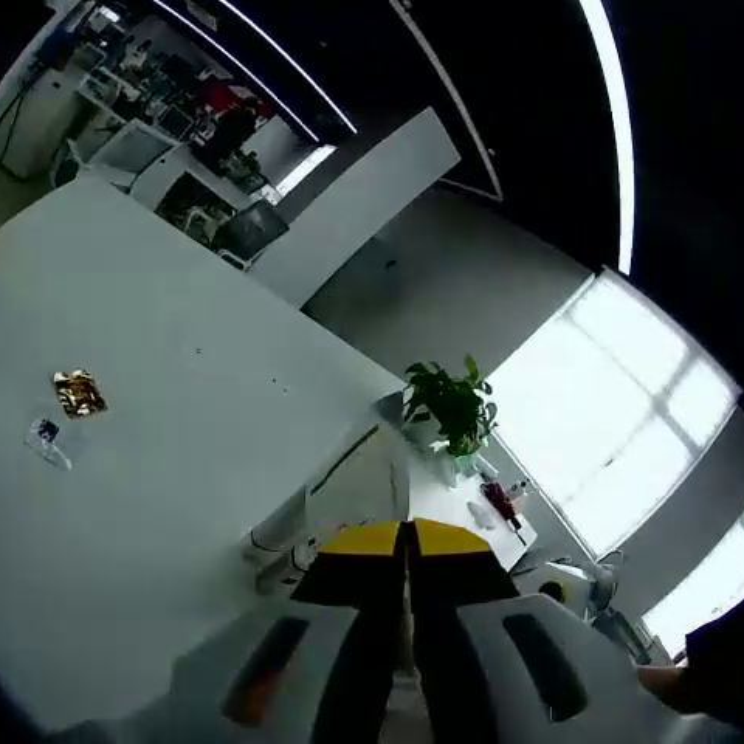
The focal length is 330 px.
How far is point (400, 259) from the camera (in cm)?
353.6
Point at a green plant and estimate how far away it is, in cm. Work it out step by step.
Position in the image: (442, 396)
Opposite edges: (444, 370), (457, 454)
Apparent span = √((457 - 444)² + (454 - 370)²) = 85 px
True span ≈ 31.0 cm
Distance = focal length × true span / apparent span = 330 × 31.0 / 85 = 120.4 cm
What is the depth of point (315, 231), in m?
2.709
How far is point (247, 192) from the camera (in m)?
2.992
